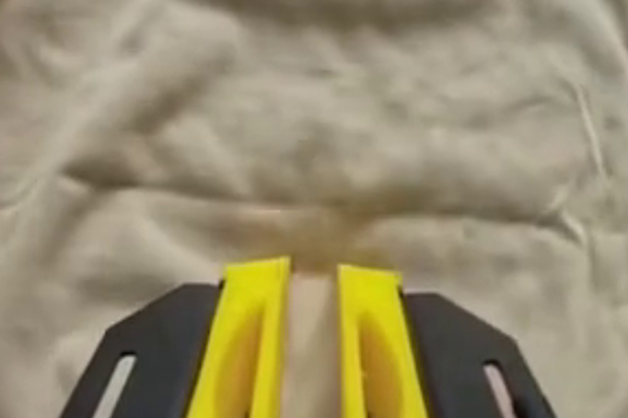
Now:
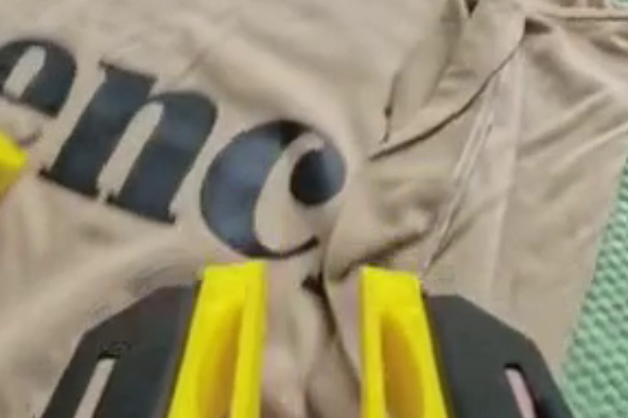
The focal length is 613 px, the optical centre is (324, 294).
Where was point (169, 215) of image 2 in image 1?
out of view
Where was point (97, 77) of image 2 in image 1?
out of view
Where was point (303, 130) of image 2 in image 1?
out of view
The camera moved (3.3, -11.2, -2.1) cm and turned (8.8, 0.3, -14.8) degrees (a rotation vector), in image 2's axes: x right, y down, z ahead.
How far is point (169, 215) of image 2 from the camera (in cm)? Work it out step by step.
Same point in image 1: out of view, so can't triangulate
Depth: about 23.8 cm
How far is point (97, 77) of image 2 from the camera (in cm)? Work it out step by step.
Same point in image 1: out of view, so can't triangulate
Depth: about 25.2 cm
